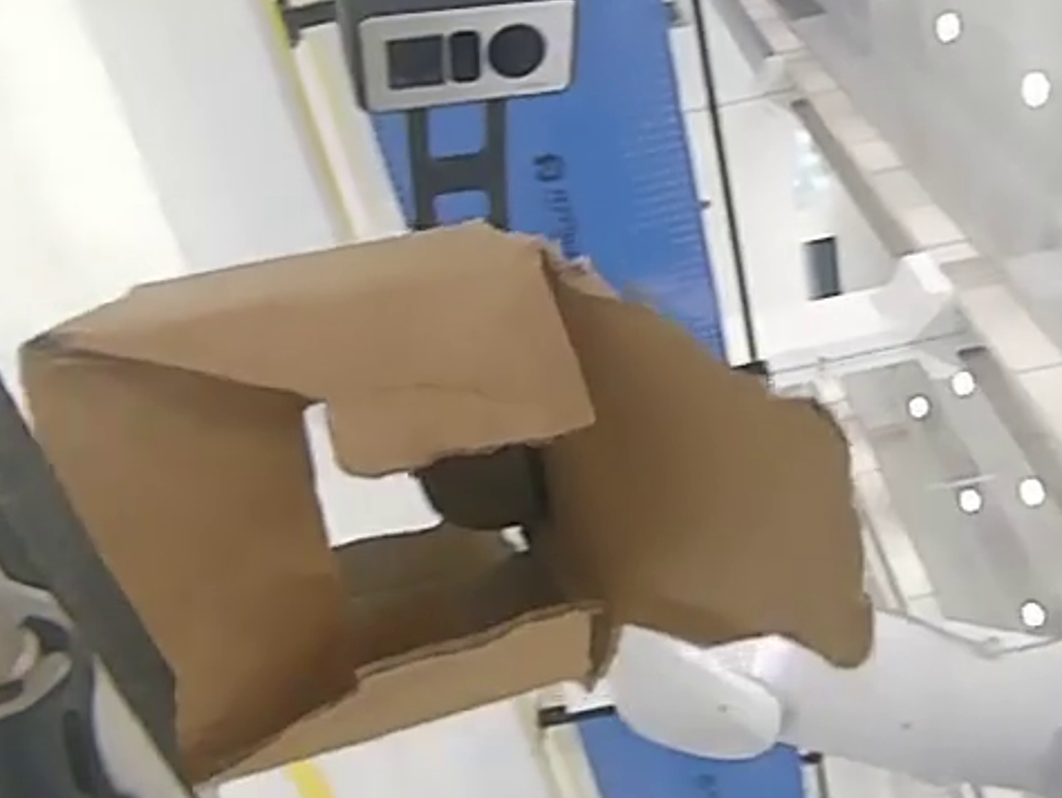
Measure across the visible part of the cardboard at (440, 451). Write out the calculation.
True span ≈ 8.2 cm
Edge pixels: (402, 237), (485, 702)
Span in the image = √((485 − 402)² + (702 − 237)²) = 472 px
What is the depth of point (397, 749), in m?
2.674
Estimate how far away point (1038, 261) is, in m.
7.009
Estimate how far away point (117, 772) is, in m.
0.075
